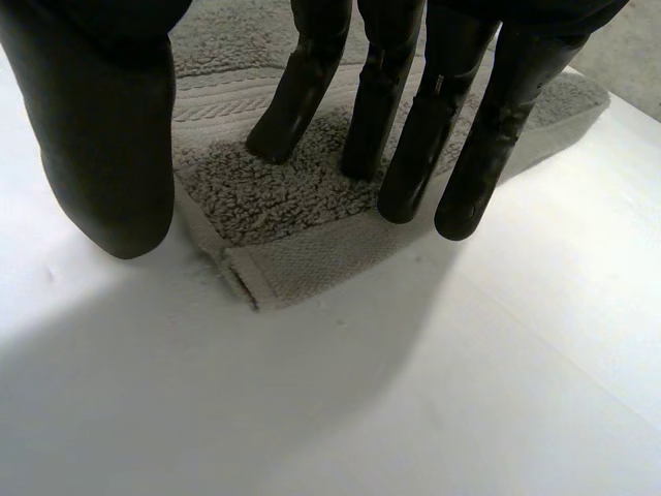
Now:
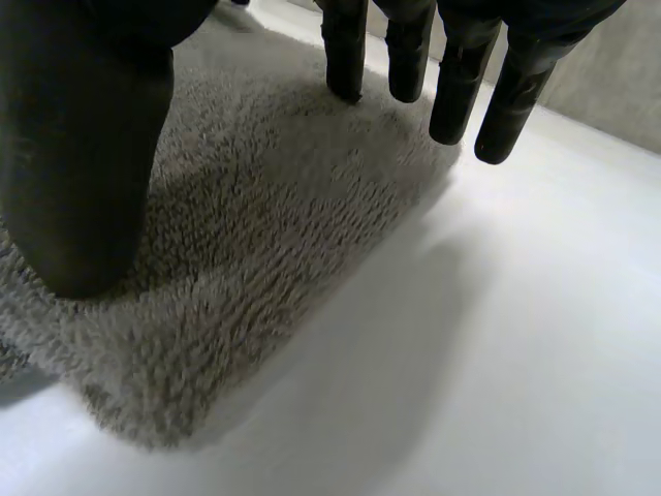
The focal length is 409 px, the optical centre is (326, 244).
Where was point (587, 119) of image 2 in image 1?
out of view
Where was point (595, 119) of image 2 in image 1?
out of view
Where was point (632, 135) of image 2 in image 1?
out of view
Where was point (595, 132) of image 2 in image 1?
out of view
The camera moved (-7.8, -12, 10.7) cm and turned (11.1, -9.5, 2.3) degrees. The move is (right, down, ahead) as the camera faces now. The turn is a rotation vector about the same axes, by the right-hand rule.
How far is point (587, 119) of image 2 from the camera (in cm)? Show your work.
Same point in image 1: out of view, so can't triangulate
Estimated depth ≈ 51.2 cm
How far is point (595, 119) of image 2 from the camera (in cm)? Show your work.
Same point in image 1: out of view, so can't triangulate
Estimated depth ≈ 50.7 cm
